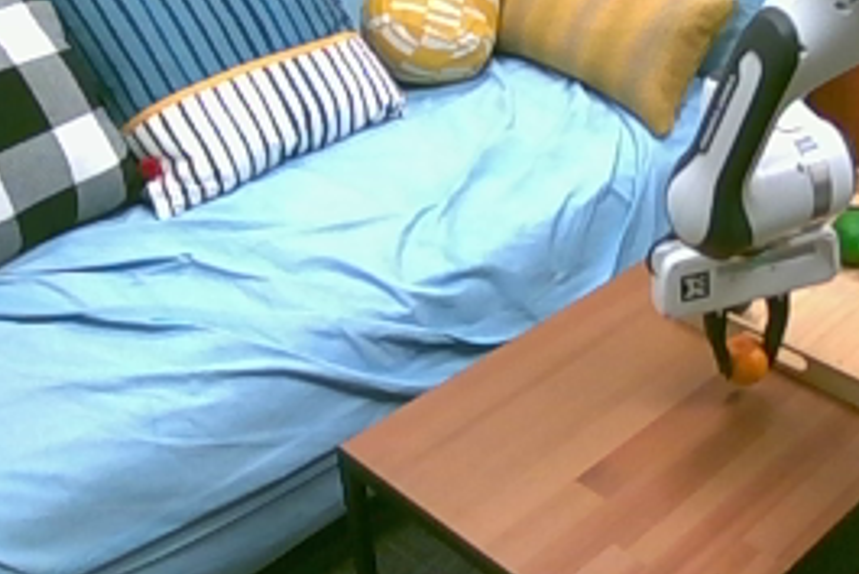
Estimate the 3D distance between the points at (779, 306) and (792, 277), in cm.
3.9
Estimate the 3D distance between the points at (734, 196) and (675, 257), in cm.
19.6
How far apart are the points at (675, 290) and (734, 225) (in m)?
0.20
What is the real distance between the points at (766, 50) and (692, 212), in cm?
17.3
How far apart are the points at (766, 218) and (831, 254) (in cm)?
23.0
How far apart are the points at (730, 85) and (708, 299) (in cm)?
31.1
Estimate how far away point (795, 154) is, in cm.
113.4
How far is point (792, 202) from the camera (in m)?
1.13
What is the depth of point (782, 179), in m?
1.12
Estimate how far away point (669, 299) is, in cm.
129.5
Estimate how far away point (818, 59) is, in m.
1.00
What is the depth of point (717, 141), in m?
1.08
